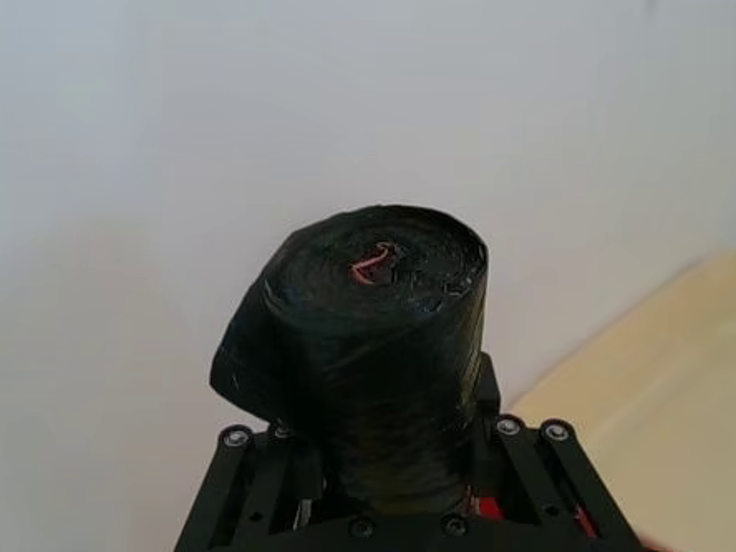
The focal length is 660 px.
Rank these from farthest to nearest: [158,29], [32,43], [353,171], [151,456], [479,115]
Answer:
[479,115] > [353,171] > [151,456] > [158,29] > [32,43]

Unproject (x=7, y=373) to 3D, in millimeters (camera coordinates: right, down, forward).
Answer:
(-153, 41, 275)

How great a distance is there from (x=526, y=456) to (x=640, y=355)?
1.466ft

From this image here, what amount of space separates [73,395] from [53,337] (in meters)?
0.029

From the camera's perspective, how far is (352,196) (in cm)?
36.0

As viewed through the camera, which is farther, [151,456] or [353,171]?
[353,171]

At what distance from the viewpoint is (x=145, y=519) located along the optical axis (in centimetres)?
32.3

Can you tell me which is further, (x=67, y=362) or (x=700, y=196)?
(x=700, y=196)

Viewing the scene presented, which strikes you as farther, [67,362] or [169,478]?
[169,478]

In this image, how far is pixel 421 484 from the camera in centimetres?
14.5

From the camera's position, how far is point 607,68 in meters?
0.478

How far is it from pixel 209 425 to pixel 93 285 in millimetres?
94

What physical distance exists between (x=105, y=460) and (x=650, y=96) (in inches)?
18.40

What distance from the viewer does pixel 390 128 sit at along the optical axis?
1.203ft

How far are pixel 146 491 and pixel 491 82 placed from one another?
1.002 feet

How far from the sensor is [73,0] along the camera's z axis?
0.855ft

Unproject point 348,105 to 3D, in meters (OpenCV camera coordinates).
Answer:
(-0.010, -0.089, 0.348)

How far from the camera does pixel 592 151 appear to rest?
48.2 centimetres

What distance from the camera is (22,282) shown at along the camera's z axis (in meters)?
0.272

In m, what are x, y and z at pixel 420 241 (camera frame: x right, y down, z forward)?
(0.011, -0.007, 0.143)

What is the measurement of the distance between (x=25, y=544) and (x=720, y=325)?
1.922 feet

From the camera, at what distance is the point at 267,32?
312mm

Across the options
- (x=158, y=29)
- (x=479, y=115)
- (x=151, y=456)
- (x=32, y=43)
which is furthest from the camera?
(x=479, y=115)
